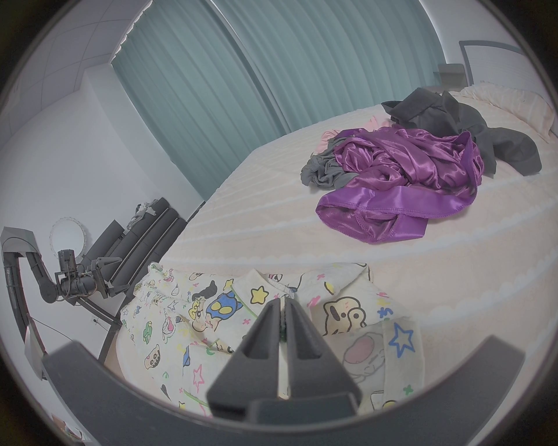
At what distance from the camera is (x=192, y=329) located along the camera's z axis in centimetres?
16.3

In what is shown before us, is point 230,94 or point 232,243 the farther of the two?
point 230,94

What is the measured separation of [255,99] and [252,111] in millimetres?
120

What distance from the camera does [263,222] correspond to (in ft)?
0.998

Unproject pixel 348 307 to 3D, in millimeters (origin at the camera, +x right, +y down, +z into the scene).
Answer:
(59, 72, 110)

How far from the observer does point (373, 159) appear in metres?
0.201

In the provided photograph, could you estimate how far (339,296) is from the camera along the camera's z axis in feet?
0.391

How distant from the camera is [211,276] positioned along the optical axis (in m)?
0.246

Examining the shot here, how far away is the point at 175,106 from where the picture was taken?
4.087ft

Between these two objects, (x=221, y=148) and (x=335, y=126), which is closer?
(x=335, y=126)

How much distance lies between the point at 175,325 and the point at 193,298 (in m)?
0.055

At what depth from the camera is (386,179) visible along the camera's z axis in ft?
0.554

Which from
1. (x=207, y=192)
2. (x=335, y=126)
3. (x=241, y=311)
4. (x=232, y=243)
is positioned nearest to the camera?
(x=241, y=311)

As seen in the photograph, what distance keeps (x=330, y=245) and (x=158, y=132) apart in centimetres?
243.0

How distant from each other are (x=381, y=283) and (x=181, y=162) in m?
2.400

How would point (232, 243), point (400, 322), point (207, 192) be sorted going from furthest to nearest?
point (207, 192) → point (232, 243) → point (400, 322)

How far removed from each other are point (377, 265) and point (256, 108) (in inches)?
62.94

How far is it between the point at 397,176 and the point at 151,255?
2.031 m

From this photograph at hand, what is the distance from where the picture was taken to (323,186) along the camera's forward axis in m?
0.279

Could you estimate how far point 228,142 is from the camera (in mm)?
1528

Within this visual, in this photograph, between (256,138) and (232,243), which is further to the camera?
(256,138)

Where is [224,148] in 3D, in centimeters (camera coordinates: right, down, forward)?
(-62.9, -87.1, 158.9)

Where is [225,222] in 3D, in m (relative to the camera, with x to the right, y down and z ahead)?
(-0.143, 0.000, 0.390)
